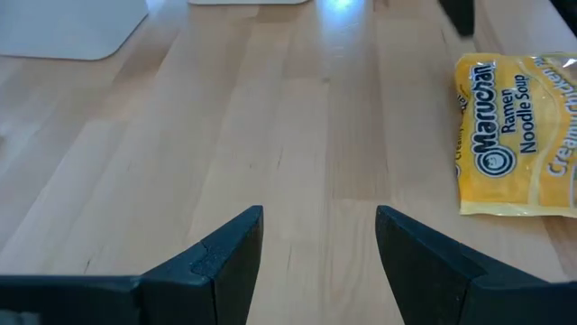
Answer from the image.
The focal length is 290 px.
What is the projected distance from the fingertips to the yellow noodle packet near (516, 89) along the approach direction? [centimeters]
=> 12.0
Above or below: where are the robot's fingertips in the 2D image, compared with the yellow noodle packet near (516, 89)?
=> below
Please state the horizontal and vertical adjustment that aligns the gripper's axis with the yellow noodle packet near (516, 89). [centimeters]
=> 15.3 right and 3.5 up
